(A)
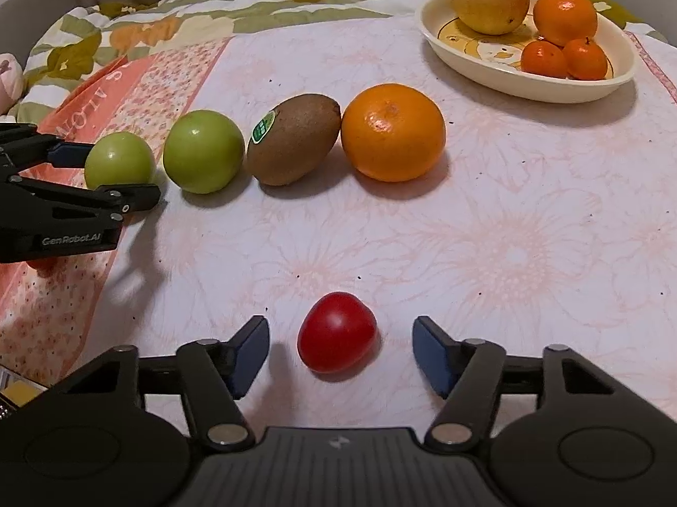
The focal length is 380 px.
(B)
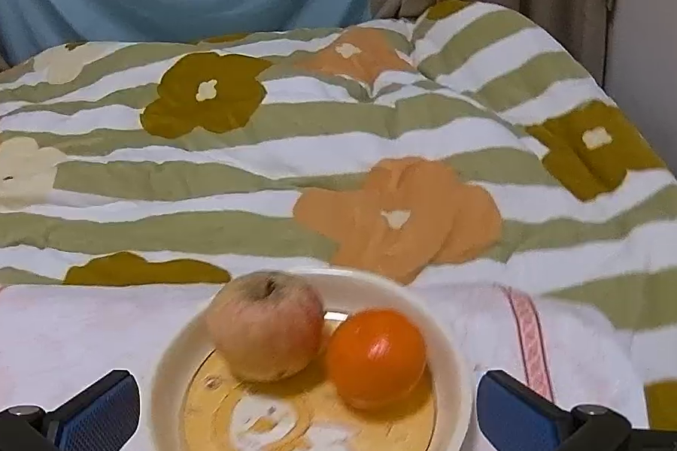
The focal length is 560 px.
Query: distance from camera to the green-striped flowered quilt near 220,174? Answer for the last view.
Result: 0.860 m or so.
